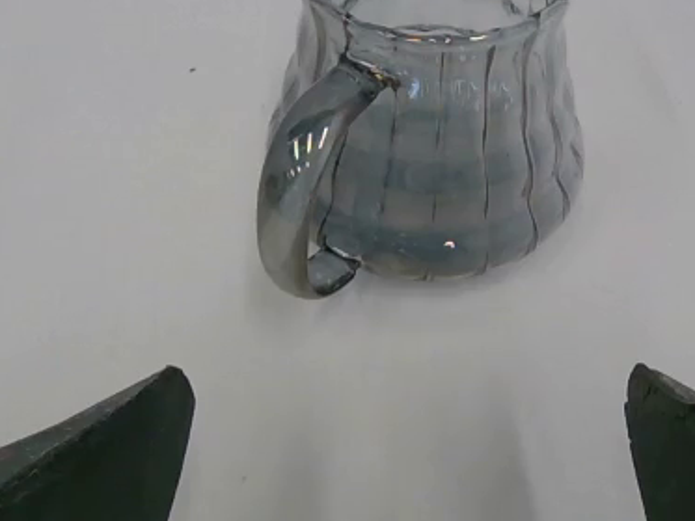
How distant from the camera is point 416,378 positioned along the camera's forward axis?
0.228m

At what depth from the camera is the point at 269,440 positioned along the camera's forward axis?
0.219 metres

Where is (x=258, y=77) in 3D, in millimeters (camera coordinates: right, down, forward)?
(-36, -75, 308)

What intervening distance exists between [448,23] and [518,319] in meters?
0.106

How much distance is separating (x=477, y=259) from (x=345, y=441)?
6.9 cm

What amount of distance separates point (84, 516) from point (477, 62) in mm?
131

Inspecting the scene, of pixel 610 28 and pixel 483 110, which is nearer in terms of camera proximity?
pixel 483 110

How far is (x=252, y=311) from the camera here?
9.64 inches

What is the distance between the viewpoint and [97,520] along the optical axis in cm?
10.9

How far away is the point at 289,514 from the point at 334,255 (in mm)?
75

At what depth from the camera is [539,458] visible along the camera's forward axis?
0.691ft

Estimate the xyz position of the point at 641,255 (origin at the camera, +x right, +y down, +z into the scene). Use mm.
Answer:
(104, -2, 249)

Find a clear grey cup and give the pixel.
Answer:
(429, 116)

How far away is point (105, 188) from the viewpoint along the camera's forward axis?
10.94 inches

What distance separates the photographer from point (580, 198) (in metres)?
0.265

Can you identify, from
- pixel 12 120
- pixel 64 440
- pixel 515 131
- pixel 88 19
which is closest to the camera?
pixel 64 440

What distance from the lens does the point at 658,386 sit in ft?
0.417

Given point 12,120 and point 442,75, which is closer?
point 442,75
